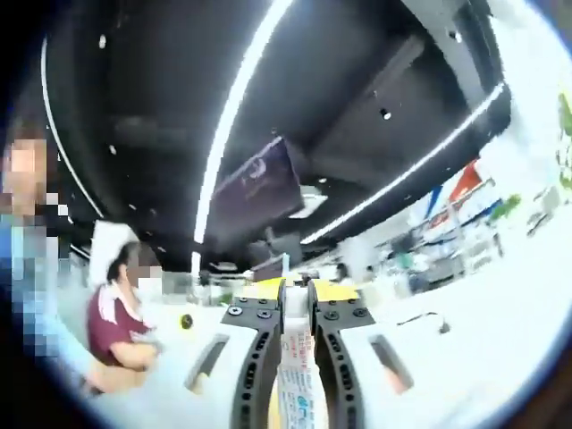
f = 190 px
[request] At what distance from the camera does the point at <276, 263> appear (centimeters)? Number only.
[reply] 73
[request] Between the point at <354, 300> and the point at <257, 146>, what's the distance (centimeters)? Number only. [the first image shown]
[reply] 303
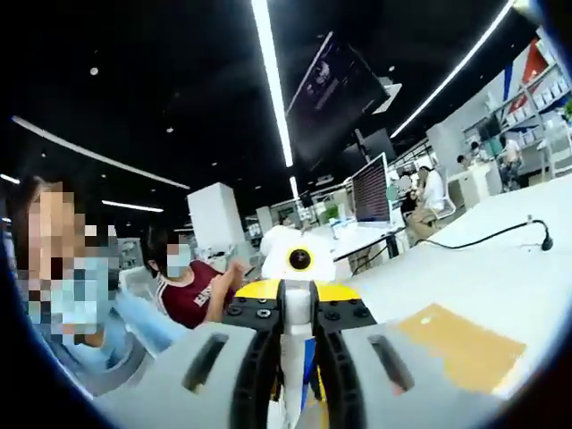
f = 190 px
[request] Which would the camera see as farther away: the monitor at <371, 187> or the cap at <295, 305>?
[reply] monitor
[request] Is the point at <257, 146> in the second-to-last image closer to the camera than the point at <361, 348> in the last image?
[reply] Nope
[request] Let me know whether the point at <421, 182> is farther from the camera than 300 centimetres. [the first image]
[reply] Yep
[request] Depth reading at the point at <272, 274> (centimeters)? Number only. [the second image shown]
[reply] 18
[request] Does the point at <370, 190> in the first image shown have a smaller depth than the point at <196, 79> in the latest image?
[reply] Nope
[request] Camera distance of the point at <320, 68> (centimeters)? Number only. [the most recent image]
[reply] 63
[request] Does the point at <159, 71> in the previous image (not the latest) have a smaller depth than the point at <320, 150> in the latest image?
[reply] Nope
